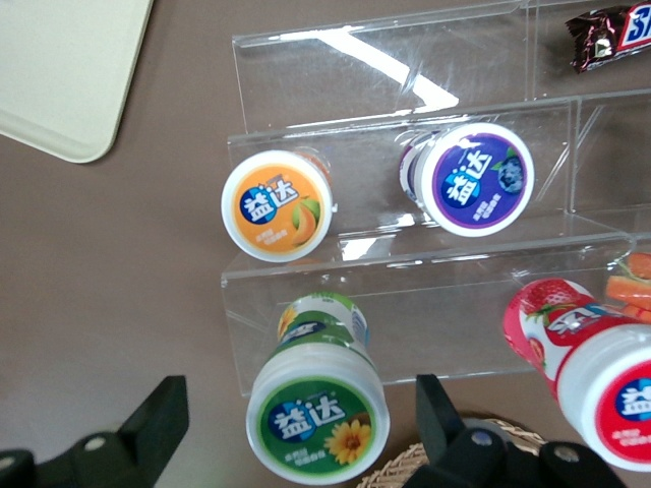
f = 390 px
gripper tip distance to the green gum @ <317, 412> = 0.5 in.
